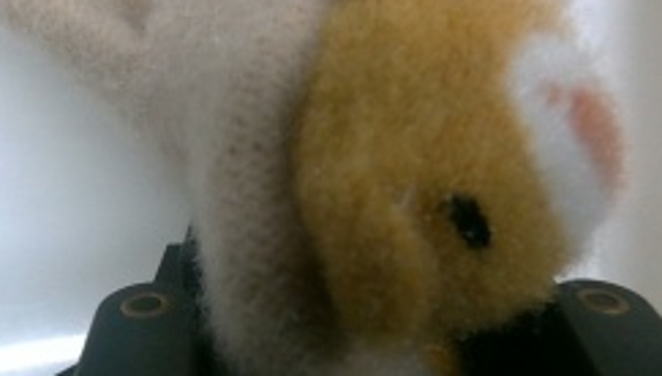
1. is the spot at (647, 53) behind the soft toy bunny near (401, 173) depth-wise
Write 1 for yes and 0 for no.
1
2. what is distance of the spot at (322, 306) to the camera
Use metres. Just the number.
0.070
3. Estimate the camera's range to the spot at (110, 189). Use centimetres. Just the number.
12.0
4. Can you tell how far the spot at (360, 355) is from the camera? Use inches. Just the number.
2.8
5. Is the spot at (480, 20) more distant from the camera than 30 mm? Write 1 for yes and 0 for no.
1
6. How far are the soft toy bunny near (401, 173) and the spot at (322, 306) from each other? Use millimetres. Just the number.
18
